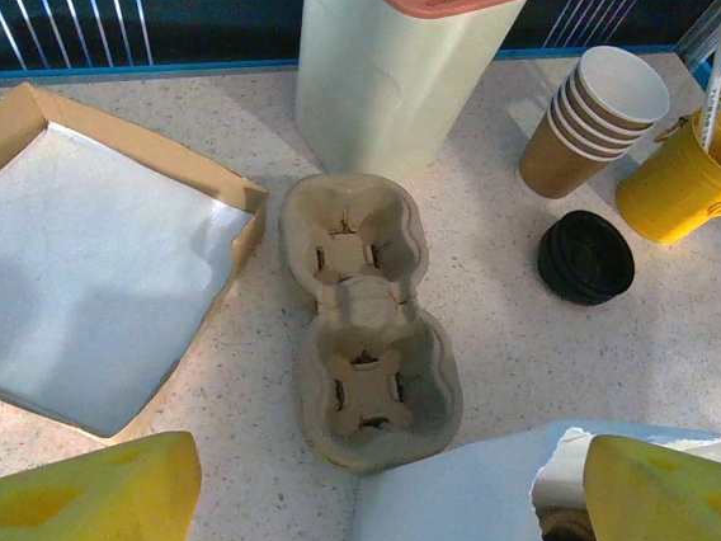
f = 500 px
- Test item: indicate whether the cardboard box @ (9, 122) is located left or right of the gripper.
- Confirmed: left.
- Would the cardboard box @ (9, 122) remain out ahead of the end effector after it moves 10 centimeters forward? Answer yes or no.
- yes
